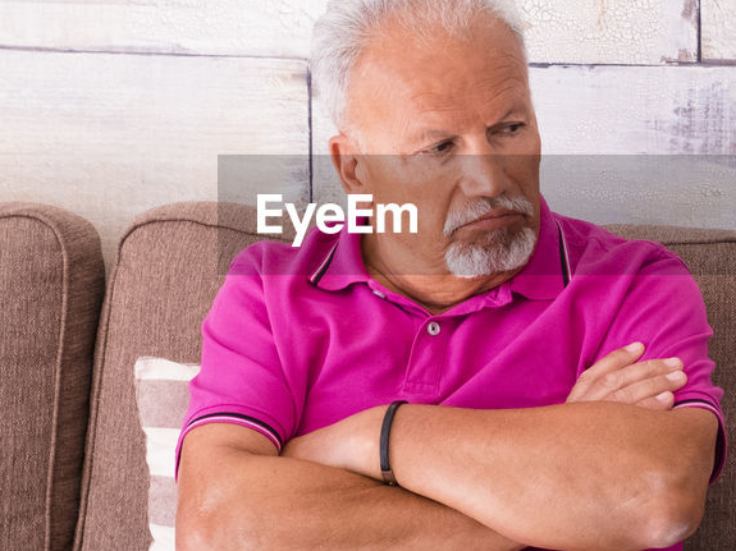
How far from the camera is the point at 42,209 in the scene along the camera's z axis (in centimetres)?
180

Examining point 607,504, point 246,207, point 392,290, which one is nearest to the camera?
point 607,504

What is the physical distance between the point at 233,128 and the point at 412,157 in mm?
589

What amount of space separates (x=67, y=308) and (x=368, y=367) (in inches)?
20.5

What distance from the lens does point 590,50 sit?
5.91ft

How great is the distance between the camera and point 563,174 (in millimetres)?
1840

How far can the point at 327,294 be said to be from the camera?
4.91 ft

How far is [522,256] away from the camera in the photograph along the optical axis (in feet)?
4.71

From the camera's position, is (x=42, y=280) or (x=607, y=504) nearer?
(x=607, y=504)

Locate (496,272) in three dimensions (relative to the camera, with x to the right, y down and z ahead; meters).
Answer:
(0.15, 0.00, 1.45)

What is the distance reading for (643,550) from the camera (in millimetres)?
1342

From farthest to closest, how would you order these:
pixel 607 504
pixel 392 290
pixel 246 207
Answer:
pixel 246 207 > pixel 392 290 > pixel 607 504

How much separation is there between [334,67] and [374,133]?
0.10 meters

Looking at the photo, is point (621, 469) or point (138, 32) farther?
point (138, 32)

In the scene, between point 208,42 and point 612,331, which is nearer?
point 612,331

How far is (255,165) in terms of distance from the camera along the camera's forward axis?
1.94 meters

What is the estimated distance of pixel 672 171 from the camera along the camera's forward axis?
1805 millimetres

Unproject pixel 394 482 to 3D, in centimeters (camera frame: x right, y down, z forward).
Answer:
(3, 22, 131)

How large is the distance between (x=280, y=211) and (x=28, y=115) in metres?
0.45

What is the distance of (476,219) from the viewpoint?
1.41m

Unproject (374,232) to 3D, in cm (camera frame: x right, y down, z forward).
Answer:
(1, -5, 152)

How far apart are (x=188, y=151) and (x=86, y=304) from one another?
1.04ft

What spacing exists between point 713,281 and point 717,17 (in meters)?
0.42
